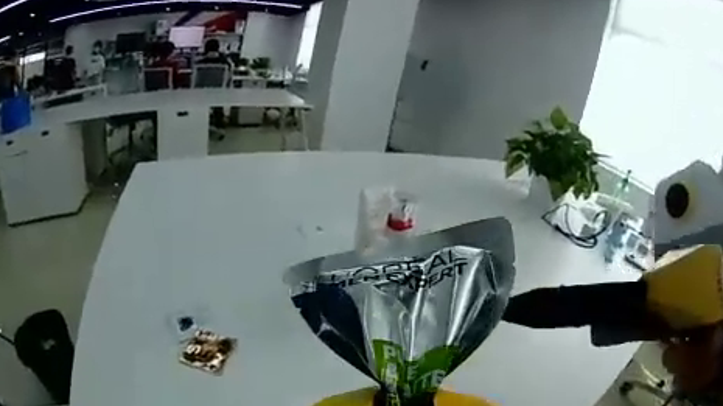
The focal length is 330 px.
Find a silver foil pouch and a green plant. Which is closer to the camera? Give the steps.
Silver foil pouch: at (406, 308), depth ≈ 11.7 cm
Green plant: at (552, 148), depth ≈ 101.2 cm
Comparison: 11.7 < 101.2
Closer to the camera: silver foil pouch
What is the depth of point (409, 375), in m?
0.101
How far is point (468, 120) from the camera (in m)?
3.040
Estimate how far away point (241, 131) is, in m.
3.978
